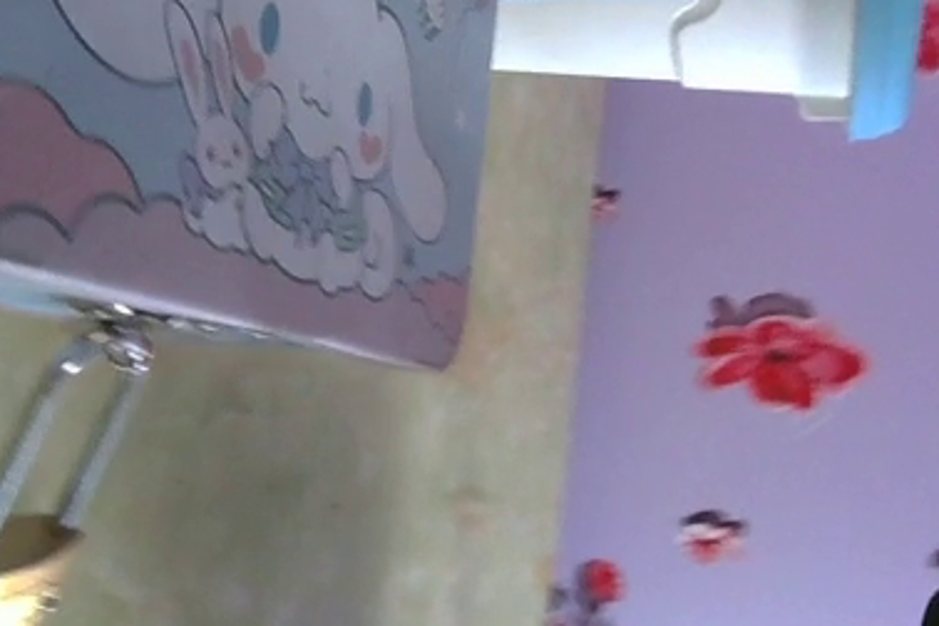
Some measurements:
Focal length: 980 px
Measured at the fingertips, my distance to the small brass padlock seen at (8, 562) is 115 mm.
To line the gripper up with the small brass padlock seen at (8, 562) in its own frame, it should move 82 mm to the left and 58 mm down.
